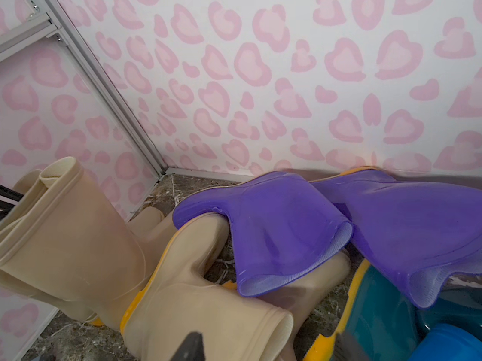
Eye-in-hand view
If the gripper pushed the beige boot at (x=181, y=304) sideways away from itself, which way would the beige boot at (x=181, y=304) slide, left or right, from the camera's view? left
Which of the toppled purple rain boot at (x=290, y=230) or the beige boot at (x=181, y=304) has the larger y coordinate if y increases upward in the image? the toppled purple rain boot
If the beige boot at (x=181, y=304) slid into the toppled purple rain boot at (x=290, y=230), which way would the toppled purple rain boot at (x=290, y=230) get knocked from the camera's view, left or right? right
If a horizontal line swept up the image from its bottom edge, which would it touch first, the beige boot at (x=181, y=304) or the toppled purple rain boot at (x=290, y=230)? the beige boot
